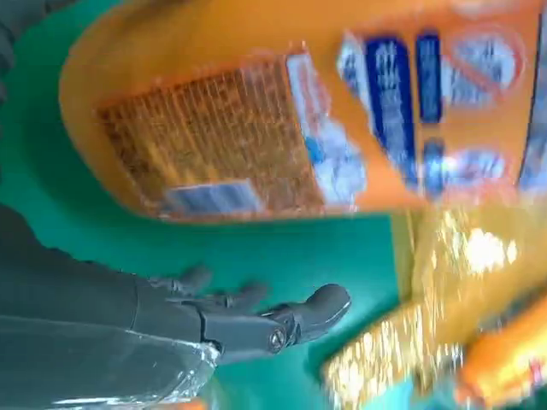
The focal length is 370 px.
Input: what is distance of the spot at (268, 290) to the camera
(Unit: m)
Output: about 0.238 meters
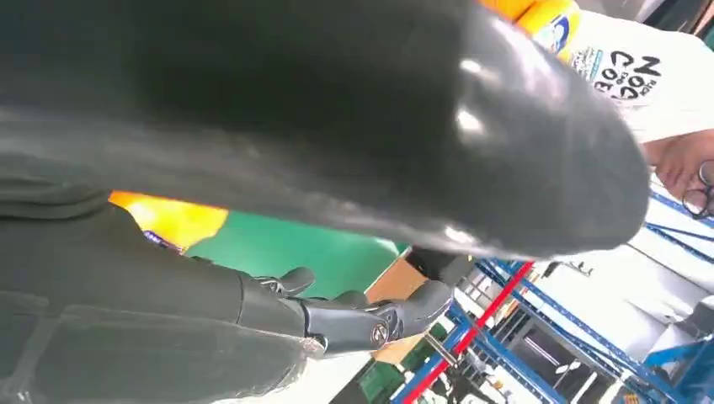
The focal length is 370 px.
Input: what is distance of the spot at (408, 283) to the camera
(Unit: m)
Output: about 0.846 meters
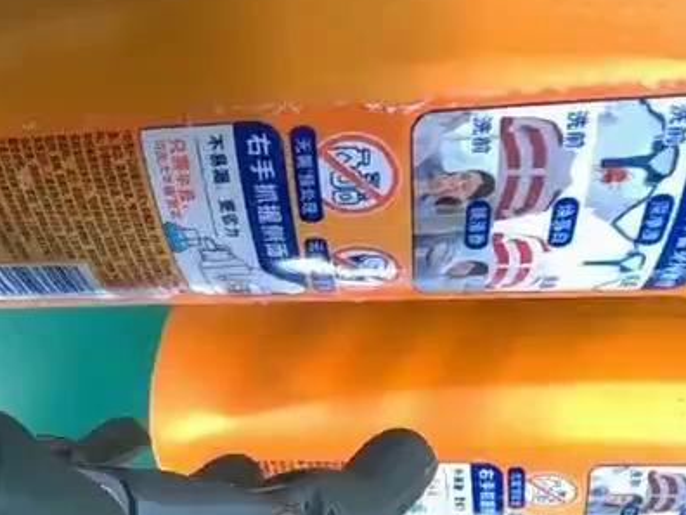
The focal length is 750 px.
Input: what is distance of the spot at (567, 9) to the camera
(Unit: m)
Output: about 0.137 meters
